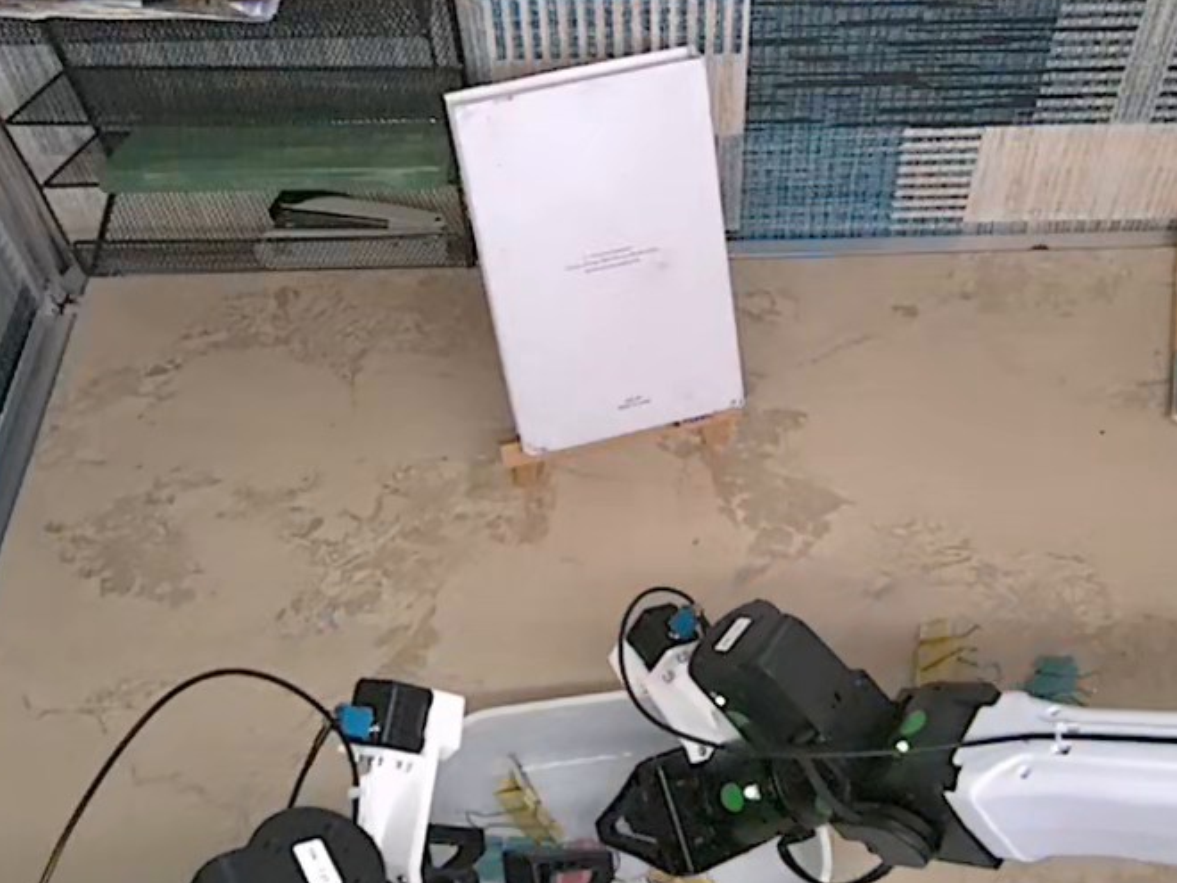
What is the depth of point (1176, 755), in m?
0.543
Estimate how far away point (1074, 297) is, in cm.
119.8
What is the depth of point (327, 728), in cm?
61.5
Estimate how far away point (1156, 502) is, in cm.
104.9
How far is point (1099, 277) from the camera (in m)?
1.208
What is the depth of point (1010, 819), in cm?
60.1
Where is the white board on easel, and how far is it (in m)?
(610, 284), 0.959 m
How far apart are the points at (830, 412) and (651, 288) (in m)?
0.232
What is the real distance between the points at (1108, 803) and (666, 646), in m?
0.294
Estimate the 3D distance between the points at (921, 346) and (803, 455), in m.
0.151
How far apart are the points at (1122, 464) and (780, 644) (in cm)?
51.5
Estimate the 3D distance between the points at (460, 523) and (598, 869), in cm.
42.4
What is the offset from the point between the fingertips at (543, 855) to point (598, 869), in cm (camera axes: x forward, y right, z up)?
-4.4, 3.1, 0.8
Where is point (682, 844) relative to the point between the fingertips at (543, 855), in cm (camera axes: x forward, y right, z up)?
2.7, 7.4, -0.4
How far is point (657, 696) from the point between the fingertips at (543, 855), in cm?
12.1
